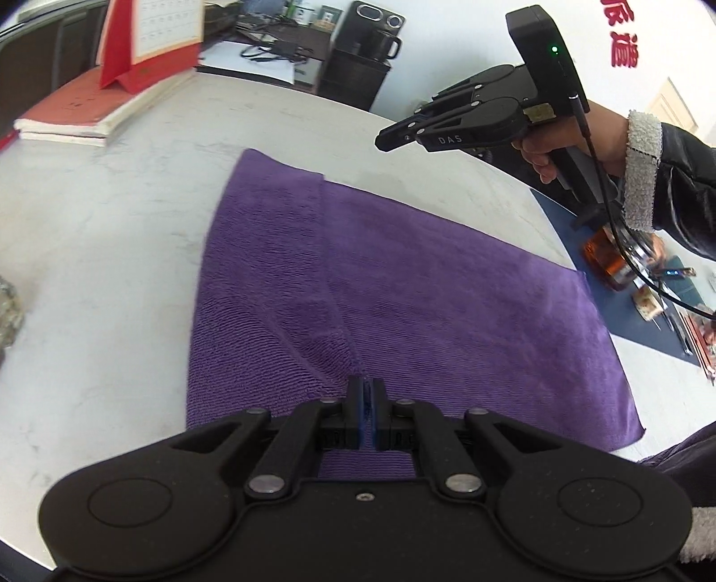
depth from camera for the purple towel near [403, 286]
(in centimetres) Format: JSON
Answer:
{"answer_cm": 29.4}
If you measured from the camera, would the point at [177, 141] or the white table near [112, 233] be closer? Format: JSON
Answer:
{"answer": "white table near [112, 233]"}
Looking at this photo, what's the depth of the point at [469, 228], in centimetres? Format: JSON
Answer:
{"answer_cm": 40.1}
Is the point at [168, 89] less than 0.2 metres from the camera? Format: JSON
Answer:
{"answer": false}
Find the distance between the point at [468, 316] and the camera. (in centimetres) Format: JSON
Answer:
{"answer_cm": 30.2}
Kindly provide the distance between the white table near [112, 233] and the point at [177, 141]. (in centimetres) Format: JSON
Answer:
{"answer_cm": 15.8}
